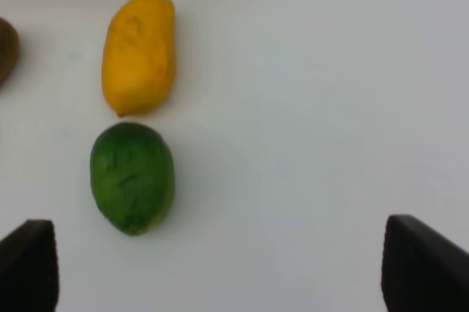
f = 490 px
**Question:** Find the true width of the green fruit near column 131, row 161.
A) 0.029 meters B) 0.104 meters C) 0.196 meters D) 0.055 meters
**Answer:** D

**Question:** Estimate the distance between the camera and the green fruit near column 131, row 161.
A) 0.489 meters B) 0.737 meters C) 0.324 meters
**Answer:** C

